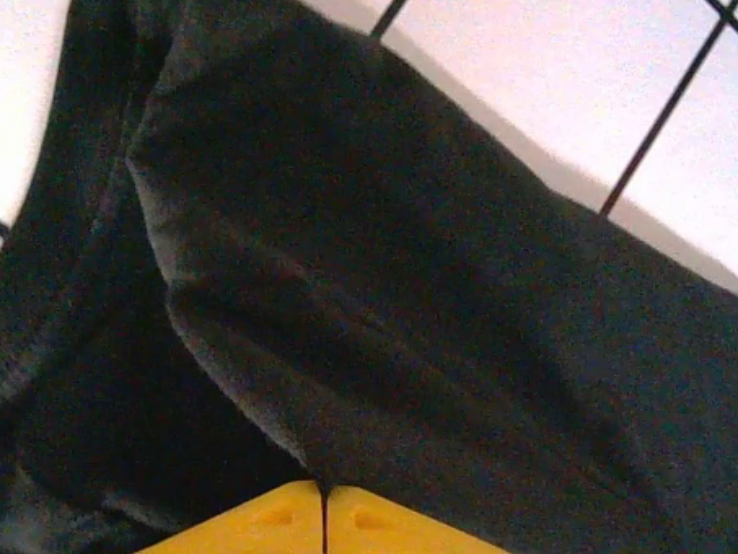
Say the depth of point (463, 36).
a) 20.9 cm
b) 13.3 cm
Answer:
a
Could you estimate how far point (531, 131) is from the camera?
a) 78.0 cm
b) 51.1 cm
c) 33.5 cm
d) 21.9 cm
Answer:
d
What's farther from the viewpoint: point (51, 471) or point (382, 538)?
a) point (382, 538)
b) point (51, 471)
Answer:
b
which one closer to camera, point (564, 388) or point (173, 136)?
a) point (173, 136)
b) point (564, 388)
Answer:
a
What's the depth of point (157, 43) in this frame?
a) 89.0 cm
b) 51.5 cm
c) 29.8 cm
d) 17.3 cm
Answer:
d
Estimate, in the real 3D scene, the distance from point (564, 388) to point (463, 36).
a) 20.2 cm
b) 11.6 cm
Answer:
b
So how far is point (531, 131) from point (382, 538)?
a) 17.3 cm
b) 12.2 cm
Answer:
a
